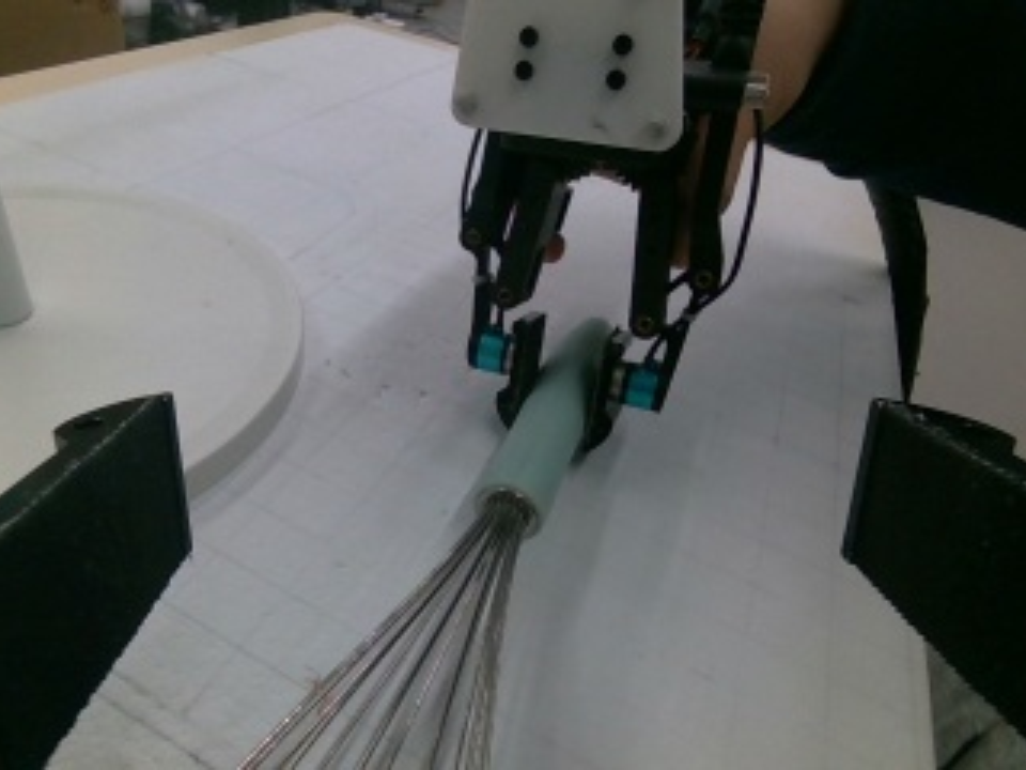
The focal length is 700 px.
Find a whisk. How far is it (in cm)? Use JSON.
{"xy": [395, 713], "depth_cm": 16.7}
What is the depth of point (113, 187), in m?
0.350
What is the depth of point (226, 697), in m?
0.164
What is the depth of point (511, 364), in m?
0.248
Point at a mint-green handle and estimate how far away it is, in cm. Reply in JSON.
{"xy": [527, 463], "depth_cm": 21.1}
